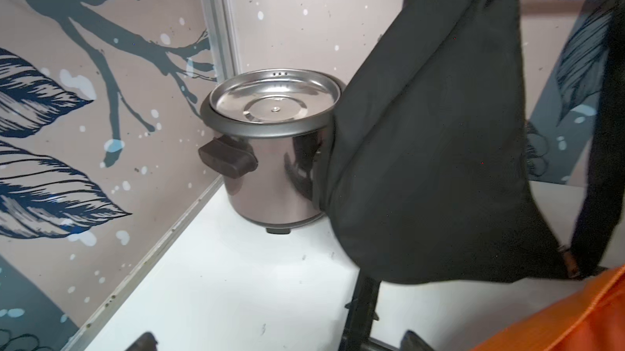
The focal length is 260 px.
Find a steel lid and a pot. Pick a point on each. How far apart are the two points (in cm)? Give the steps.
Steel lid: pixel (265, 103), depth: about 38.5 cm
Pot: pixel (252, 163), depth: about 31.4 cm
Gap in the image plane: about 9.1 cm
Depth gap = 38.5 - 31.4 = 7.1 cm
Straight-line distance = sqrt(gap in the image plane^2 + depth gap^2) = sqrt(9.1^2 + 7.1^2) = 11.5 cm
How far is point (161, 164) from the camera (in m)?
0.463
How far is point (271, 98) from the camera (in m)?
0.399
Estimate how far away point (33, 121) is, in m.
0.287
